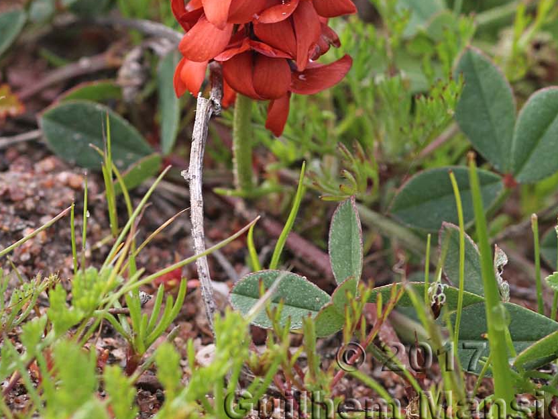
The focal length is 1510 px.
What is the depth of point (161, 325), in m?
0.252
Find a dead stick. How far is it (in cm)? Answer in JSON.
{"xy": [197, 179], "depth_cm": 26.5}
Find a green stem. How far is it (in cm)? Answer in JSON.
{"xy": [491, 298], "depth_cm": 24.2}
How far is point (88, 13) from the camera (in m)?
0.330
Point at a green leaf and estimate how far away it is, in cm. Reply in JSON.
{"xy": [485, 108], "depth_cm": 29.1}
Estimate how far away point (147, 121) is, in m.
0.319
